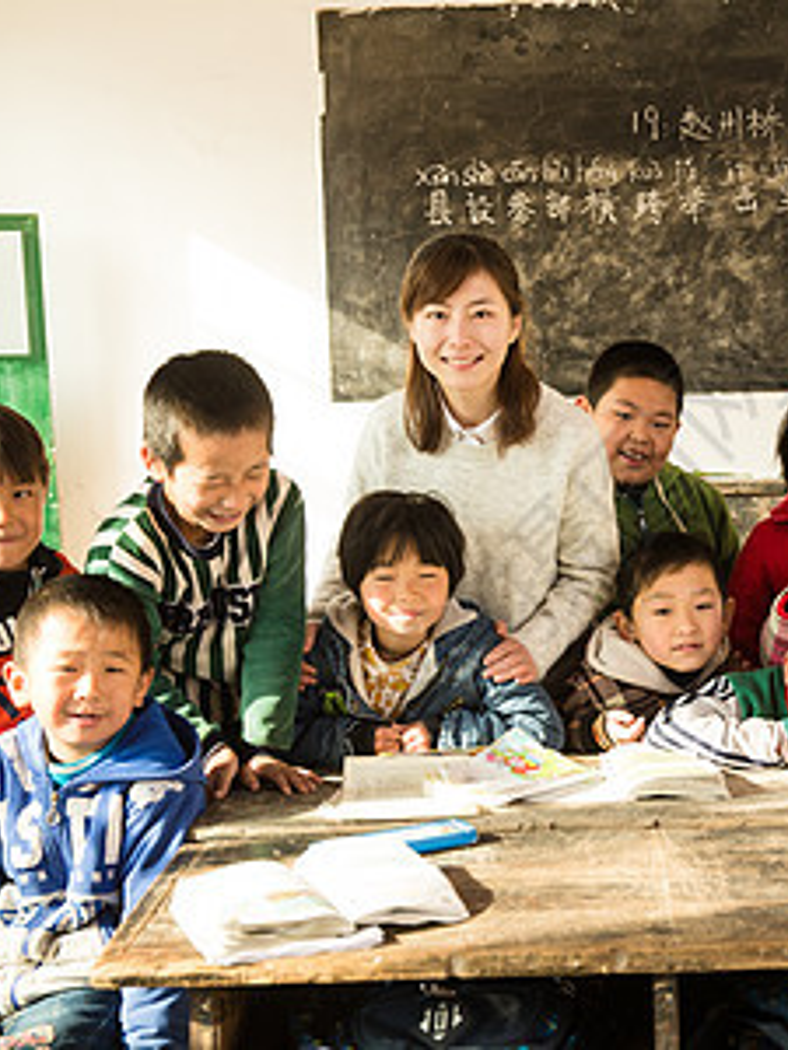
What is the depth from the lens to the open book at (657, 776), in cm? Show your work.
Edges: (600, 772), (724, 773)
Real span across the line of sight ≈ 17.7 cm
Span in the image = √((724 − 600)² + (773 − 772)²) = 124 px
Focal length ≈ 1490 px
Depth = focal length × real span / span in the image = 1490 × 17.7 / 124 = 212.7 cm
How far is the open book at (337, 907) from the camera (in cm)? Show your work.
Edges: (182, 930), (444, 872)
Real span across the line of sight ≈ 30.0 cm
Span in the image = √((444 − 182)² + (930 − 872)²) = 268 px
Depth = focal length × real span / span in the image = 1490 × 30.0 / 268 = 166.8 cm
